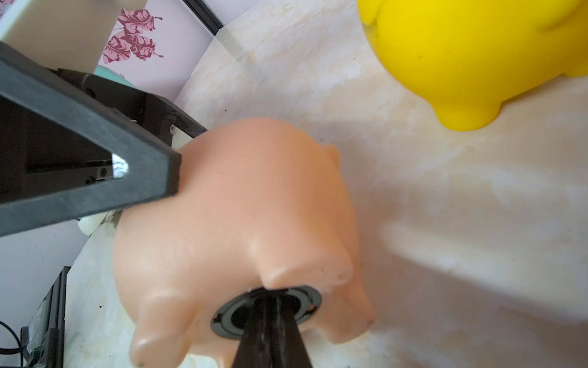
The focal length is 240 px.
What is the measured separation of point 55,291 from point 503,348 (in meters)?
0.72

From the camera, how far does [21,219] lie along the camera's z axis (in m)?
0.07

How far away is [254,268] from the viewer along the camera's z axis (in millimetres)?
76

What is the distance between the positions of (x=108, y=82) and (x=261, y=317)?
5.66 inches

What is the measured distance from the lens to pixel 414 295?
12.2 cm

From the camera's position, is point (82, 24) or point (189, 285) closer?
point (189, 285)

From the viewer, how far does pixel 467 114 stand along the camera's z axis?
132 mm

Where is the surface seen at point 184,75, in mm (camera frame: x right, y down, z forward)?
(-320, -295, 658)

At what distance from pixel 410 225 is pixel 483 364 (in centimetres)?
5.6

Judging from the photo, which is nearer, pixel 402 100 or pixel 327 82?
pixel 402 100

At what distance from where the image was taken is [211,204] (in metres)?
0.08

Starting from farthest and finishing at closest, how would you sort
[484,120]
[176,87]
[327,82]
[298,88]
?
[176,87] → [298,88] → [327,82] → [484,120]

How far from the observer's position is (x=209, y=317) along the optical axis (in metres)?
0.09

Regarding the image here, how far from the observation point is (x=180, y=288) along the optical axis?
7.5 centimetres

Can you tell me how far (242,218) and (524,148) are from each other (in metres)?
0.13

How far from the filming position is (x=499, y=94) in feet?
0.38

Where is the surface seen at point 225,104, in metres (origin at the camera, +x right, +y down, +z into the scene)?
(-0.114, -0.122, 0.379)

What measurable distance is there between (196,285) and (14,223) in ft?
0.22

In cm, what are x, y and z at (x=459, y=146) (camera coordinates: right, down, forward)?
(8.9, -2.0, 13.9)

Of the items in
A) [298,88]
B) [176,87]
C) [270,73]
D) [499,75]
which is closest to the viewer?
[499,75]

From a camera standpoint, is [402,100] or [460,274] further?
[402,100]

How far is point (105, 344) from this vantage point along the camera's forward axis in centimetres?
26.7

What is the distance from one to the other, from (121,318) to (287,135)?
319mm
